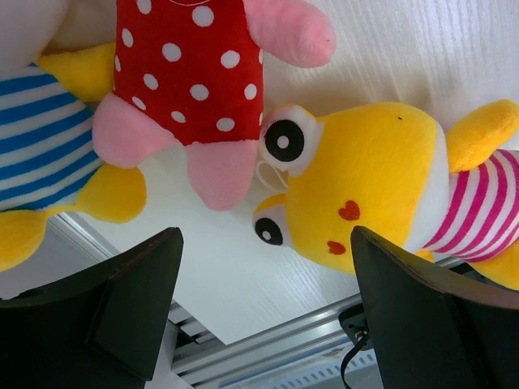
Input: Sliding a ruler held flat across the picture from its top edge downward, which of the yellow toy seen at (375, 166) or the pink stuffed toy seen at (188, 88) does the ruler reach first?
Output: The pink stuffed toy.
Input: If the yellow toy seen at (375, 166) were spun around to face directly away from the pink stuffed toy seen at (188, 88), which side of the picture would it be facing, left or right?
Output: Right.
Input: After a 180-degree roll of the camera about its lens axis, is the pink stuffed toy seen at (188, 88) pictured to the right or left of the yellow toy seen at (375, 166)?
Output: Right.
